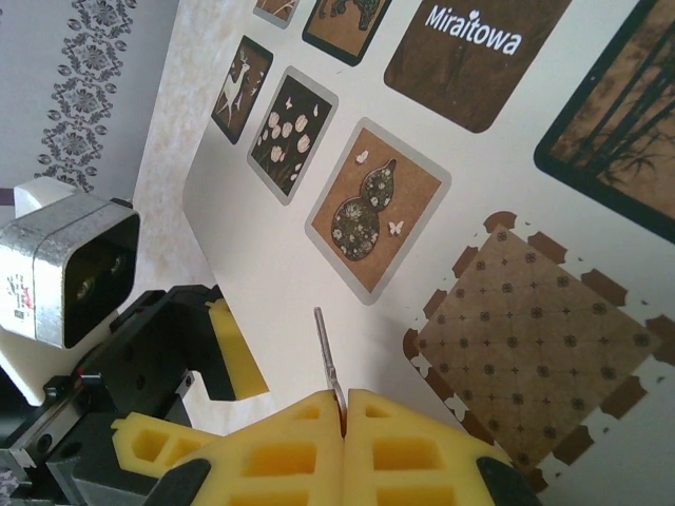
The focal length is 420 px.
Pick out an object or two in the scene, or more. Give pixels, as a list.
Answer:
- key [328, 352]

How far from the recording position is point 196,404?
1.114 feet

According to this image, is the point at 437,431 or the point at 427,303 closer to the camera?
the point at 437,431

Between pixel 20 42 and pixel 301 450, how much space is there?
655 millimetres

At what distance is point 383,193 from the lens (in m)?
0.106

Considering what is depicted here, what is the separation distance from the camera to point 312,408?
0.269 feet

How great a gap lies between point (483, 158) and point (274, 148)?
0.274ft

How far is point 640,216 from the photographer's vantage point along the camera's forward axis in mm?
65

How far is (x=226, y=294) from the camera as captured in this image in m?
0.161

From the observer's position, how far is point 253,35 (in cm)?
17.4

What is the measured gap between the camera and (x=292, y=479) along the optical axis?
0.059 m

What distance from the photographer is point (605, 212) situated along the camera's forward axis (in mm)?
68

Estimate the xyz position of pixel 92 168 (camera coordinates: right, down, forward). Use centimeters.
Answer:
(-34.9, -12.7, 58.4)

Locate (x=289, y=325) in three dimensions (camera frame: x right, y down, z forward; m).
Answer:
(-0.015, 0.021, 0.128)

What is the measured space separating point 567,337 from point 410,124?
6.1 cm

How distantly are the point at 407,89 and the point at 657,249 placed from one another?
2.64 inches

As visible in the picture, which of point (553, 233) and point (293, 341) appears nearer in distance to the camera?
point (553, 233)
